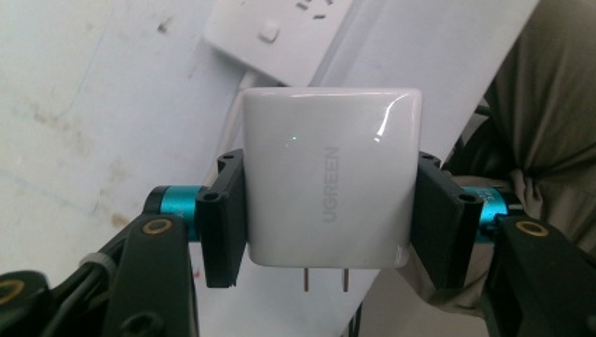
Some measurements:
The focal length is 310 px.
Query: Which of the white UGREEN charger seen at (332, 136) or the power strip seen at (276, 34) sits with a smaller gap to the image's lower border?
Result: The white UGREEN charger
Query: If two balls were rolled at equal speed straight from the camera, one to the white UGREEN charger seen at (332, 136) and one to the power strip seen at (276, 34), which object would be hit first, the white UGREEN charger seen at (332, 136) or the power strip seen at (276, 34)?
Result: The white UGREEN charger
Query: If you index the photo as a matrix with rows counted from the top, does the white UGREEN charger seen at (332, 136) sit in an earlier row than the power strip seen at (276, 34)?
Result: No
